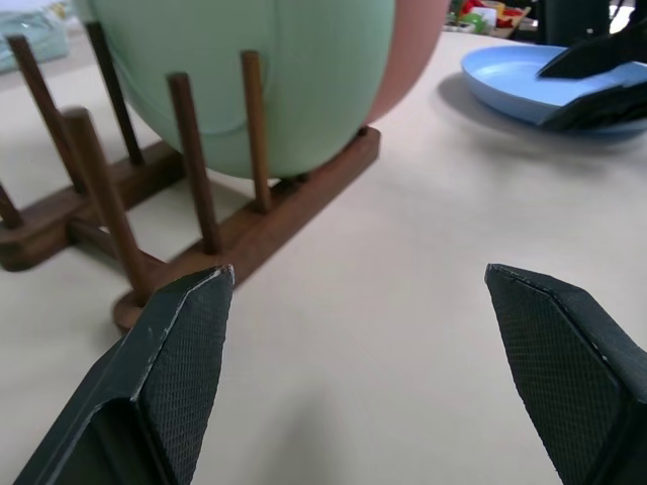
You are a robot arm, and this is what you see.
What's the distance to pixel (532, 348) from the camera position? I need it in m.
About 0.081 meters from the camera.

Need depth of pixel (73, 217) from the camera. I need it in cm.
I'd estimate 20.1 centimeters.

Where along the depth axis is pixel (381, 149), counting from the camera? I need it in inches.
I'd estimate 12.1 inches.

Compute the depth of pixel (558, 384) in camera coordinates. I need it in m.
Somewhere near 0.072 meters.

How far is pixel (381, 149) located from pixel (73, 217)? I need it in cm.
21.1 centimeters or so.

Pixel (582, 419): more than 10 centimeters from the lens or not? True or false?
false

